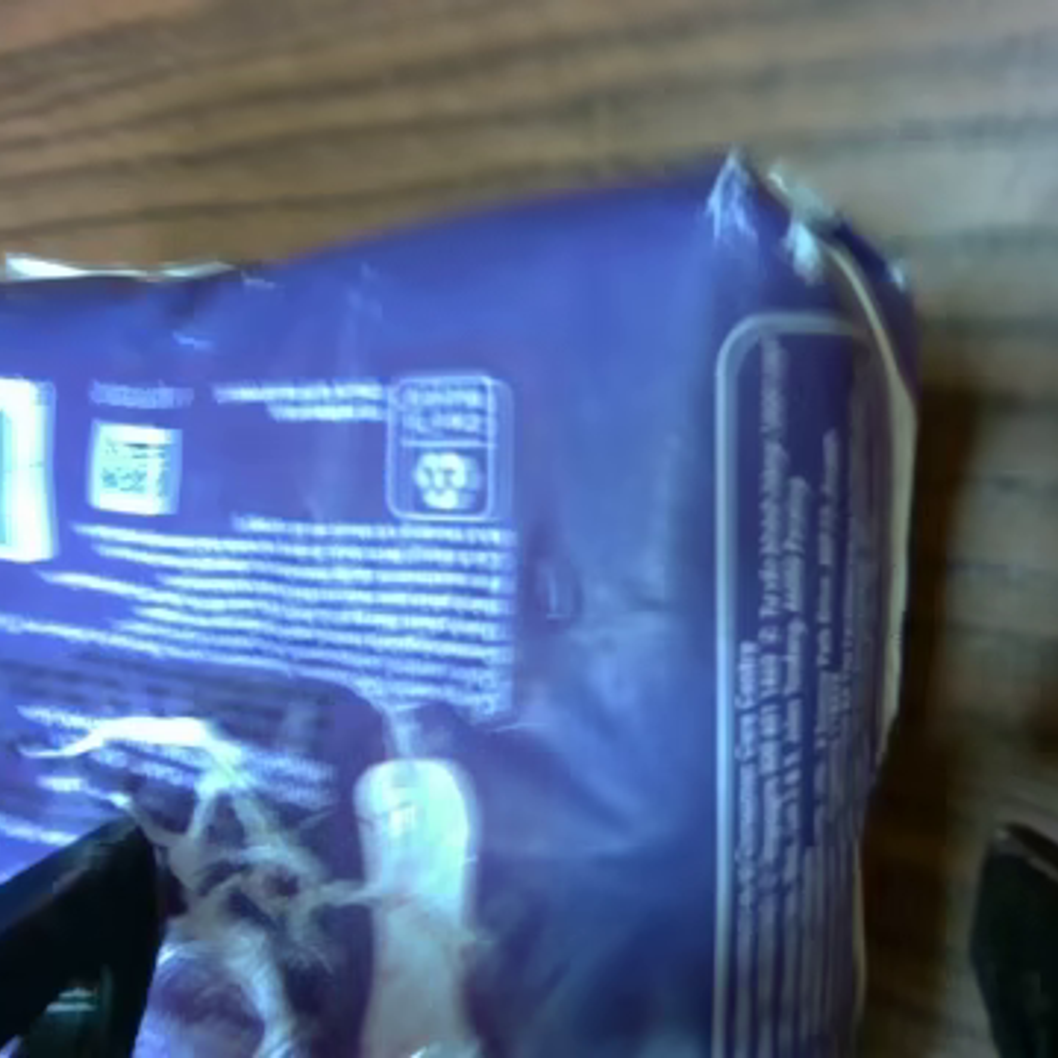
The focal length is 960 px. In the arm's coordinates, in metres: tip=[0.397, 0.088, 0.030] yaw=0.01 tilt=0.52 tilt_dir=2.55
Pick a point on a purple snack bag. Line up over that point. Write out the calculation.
Purple snack bag: pixel (377, 539)
Where the gripper would land: (559, 874)
Error right in the image ~ -0.008 m
Error up in the image ~ 0.036 m
Image right, in the arm's axes = (cos(yaw), sin(yaw)) = (cos(0.01), sin(0.01)) = (1.000, 0.010)
Image up, in the arm's axes = (-sin(yaw), cos(yaw)) = (-0.010, 1.000)
Move = error right * image right + error up * image up = -0.008 * (1.000, 0.010) + 0.036 * (-0.010, 1.000) = (-0.008, 0.036) m
Goal = tip + move = (0.397, 0.088) + (-0.008, 0.036) = (0.389, 0.124) m
Distance to move = sqrt((-0.008)**2 + 0.036**2) = 0.037 m
Already lined up (within 0.02 m)? 0.037 >= 0.02, so no
